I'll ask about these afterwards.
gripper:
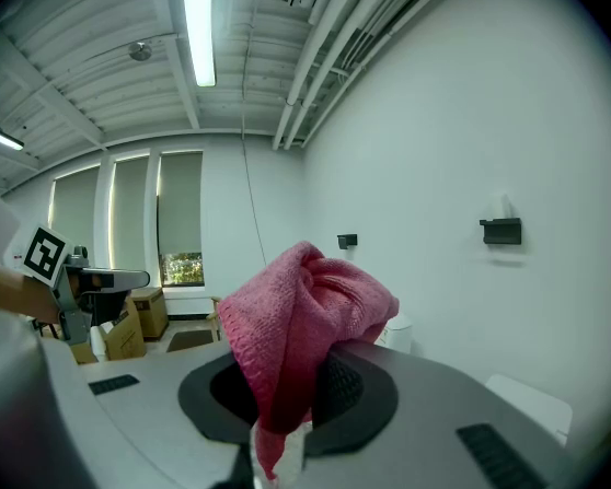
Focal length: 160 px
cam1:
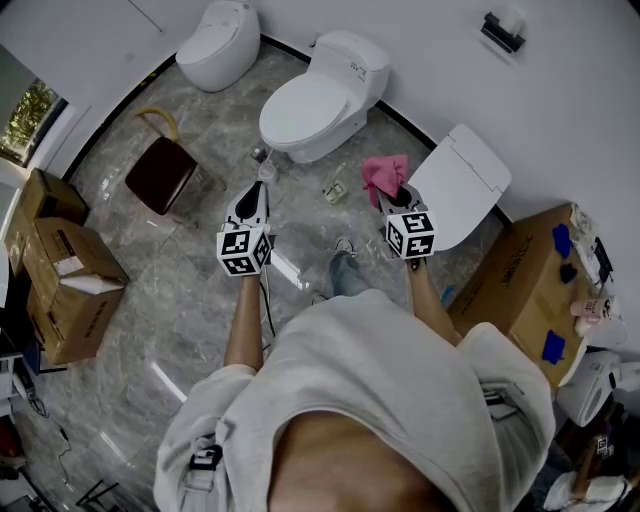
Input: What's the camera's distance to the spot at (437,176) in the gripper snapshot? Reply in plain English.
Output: I'd say 0.74 m.
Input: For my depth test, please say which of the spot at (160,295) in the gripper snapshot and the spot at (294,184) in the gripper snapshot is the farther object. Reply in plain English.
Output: The spot at (294,184) in the gripper snapshot sits farther back.
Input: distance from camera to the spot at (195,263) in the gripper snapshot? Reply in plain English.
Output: I'd estimate 2.13 m.
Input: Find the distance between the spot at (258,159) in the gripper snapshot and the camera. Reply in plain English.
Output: Around 2.30 m.
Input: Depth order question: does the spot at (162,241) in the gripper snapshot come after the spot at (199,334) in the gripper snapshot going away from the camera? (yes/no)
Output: yes
